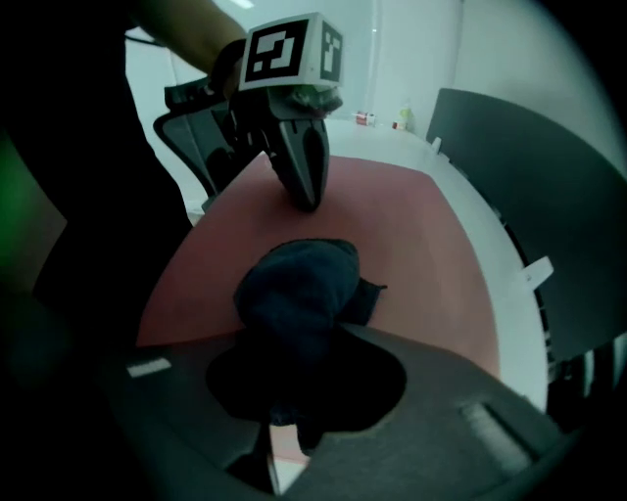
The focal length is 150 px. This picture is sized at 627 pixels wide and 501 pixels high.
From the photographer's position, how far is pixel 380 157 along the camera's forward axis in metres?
0.325

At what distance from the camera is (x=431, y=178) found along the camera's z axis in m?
0.263

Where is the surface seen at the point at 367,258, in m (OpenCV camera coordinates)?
(0.056, 0.012, 0.148)

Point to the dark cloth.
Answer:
[299, 285]

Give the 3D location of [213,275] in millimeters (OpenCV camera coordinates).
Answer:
(-102, 28, 130)

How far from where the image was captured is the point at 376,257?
0.148m

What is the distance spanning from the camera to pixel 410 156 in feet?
1.151

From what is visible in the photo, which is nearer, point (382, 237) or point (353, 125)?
point (382, 237)

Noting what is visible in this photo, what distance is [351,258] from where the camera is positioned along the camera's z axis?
11.7cm

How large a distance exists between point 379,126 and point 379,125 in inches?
1.26

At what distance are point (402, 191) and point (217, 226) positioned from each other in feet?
0.949

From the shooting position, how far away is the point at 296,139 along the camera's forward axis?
0.119 m

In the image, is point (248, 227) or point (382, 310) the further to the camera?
point (248, 227)

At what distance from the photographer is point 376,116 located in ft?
1.840

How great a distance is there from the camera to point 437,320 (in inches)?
4.29

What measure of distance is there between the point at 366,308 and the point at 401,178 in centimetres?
26.0

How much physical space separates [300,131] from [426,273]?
196 millimetres
